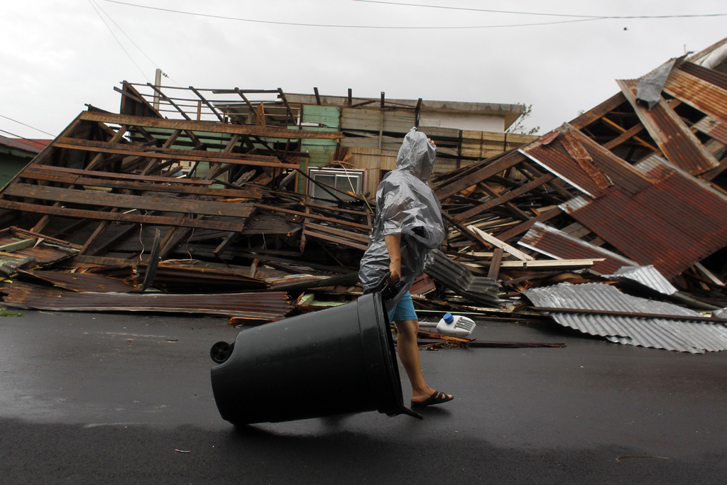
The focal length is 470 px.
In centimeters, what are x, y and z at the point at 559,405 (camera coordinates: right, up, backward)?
(126, -105, -303)

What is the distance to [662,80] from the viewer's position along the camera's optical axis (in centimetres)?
1002

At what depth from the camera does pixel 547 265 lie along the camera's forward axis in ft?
25.1

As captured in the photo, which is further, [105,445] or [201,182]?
[201,182]

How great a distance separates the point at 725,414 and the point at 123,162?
1144 centimetres

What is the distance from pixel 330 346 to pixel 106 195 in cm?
717

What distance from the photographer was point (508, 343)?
4871 millimetres

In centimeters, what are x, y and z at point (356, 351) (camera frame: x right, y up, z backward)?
(-3, -50, -214)

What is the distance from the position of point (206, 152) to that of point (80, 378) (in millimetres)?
6375

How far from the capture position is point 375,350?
212cm

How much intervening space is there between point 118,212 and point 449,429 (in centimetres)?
726

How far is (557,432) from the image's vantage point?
2588 mm

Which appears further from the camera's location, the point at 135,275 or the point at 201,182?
the point at 201,182

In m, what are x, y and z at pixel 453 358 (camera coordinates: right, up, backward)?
(0.81, -1.05, -4.27)

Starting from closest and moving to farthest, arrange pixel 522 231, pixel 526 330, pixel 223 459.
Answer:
pixel 223 459, pixel 526 330, pixel 522 231

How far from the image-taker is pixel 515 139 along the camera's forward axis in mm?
14867

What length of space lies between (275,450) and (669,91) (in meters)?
11.2

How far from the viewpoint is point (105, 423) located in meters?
2.42

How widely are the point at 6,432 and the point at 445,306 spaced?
5.09 metres

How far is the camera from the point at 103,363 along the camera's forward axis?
3.47m

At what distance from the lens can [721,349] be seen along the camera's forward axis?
4.95m

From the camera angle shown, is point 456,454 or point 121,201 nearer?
point 456,454

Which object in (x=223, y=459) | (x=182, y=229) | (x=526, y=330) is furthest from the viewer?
(x=182, y=229)
